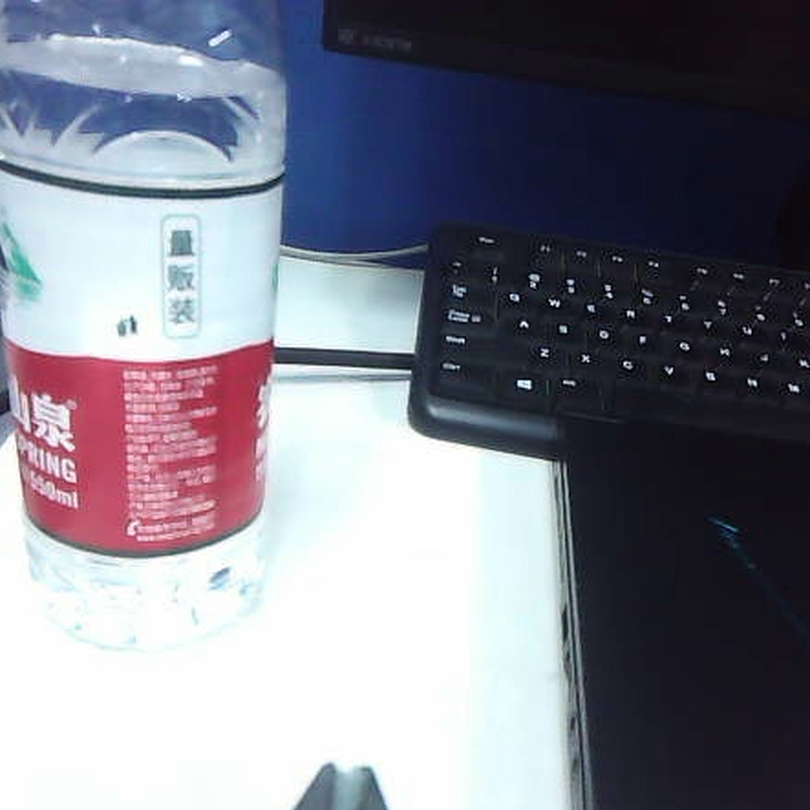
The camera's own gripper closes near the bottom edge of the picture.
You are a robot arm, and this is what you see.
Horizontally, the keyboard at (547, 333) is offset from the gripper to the right.
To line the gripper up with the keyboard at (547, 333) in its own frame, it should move 6.2 centimeters to the right and 6.3 centimeters down.
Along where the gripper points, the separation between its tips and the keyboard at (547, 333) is 29.7 centimeters.
